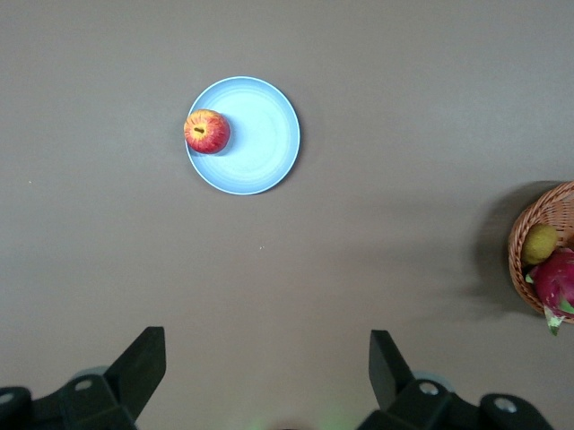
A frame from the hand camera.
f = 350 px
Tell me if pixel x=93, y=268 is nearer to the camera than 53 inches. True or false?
True.
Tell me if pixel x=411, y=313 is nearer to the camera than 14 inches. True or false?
False.
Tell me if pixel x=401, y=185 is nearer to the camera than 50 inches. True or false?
True.
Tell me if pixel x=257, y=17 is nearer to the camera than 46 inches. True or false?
True.
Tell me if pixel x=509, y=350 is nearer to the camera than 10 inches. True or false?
False.
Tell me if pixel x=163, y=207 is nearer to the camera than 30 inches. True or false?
True.
